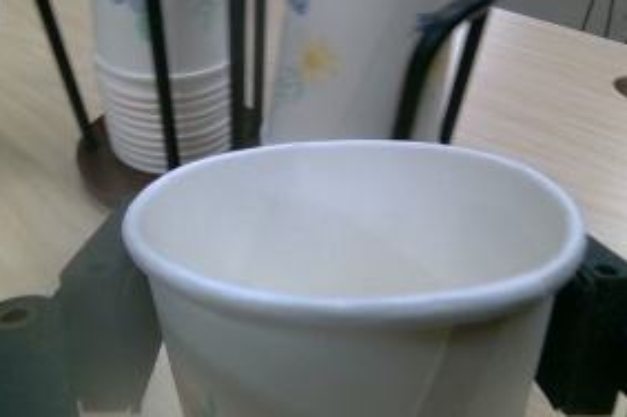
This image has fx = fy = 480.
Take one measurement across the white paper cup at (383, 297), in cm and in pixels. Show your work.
Physical size ≈ 5.1 cm
Edges: (153, 297), (552, 297)
Size in the image = 552 − 153 = 399 px
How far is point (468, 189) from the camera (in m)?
0.090
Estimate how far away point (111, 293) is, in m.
0.071
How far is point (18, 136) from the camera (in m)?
0.289
